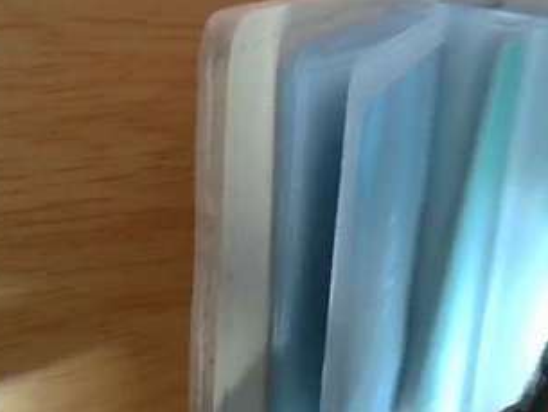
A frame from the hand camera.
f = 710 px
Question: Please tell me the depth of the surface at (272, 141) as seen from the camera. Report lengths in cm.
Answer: Roughly 9.3 centimetres.

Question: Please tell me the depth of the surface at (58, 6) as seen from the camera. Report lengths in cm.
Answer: Roughly 9.1 centimetres.

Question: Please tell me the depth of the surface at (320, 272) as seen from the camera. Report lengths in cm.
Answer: Roughly 10.4 centimetres.

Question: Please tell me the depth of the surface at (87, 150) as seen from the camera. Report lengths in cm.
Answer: Roughly 10.0 centimetres.

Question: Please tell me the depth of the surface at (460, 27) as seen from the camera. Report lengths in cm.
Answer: Roughly 12.8 centimetres.

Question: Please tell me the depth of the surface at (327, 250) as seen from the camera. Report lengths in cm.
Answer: Roughly 10.4 centimetres.

